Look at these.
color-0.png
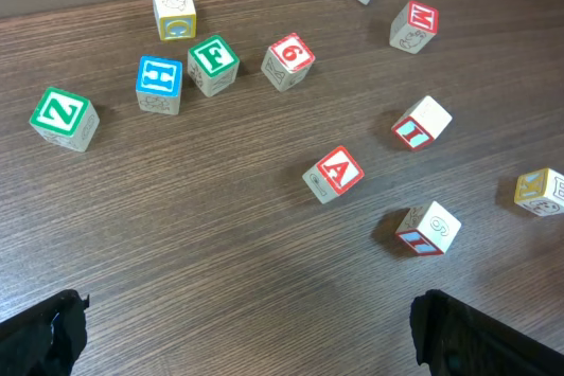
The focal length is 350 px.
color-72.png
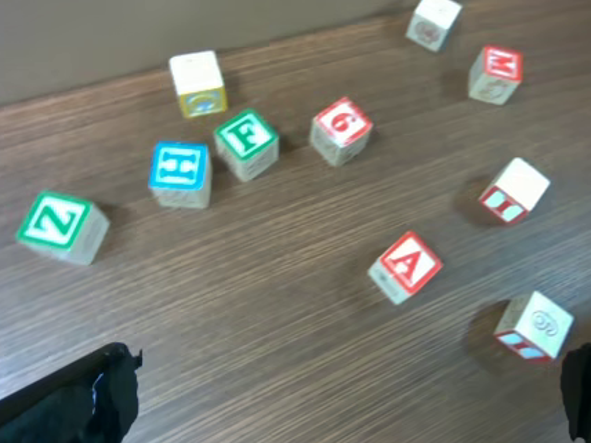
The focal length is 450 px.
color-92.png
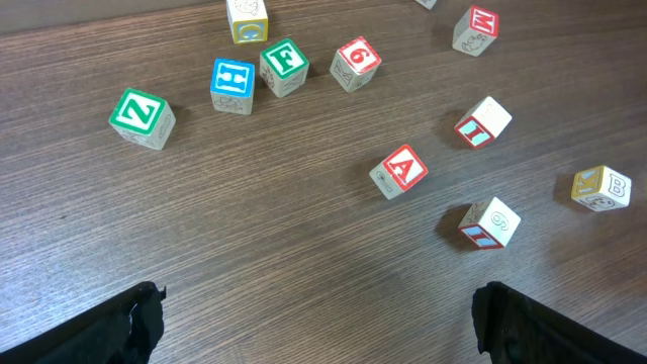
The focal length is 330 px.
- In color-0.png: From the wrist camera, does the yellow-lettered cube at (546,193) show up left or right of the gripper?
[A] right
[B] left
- [A]
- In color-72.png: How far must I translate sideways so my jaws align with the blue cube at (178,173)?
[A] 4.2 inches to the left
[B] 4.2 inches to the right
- [A]
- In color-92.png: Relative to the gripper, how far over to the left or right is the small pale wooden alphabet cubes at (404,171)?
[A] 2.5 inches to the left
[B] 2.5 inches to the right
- [B]
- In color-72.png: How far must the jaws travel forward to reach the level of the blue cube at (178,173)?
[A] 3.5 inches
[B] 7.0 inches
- [B]
